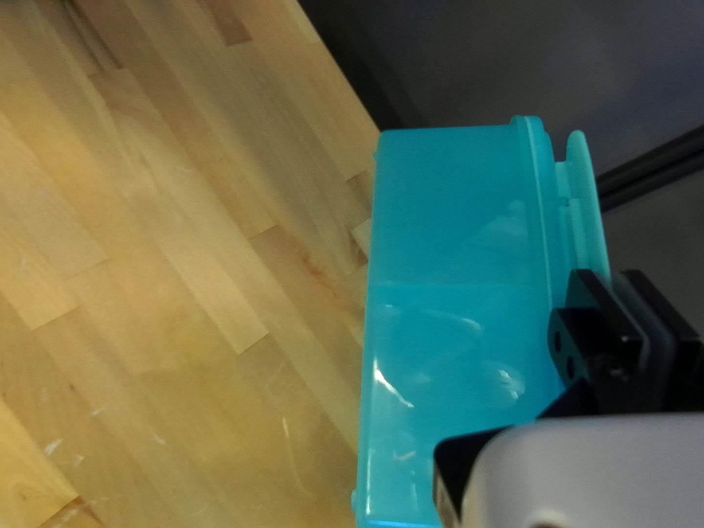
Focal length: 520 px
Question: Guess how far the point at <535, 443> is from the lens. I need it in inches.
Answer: ~2.9 in.

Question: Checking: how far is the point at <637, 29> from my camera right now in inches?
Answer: ~18.2 in.

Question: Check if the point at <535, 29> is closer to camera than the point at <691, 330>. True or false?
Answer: False.

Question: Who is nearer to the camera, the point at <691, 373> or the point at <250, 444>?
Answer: The point at <691, 373>.

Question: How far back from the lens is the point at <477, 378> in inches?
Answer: ~6.2 in.

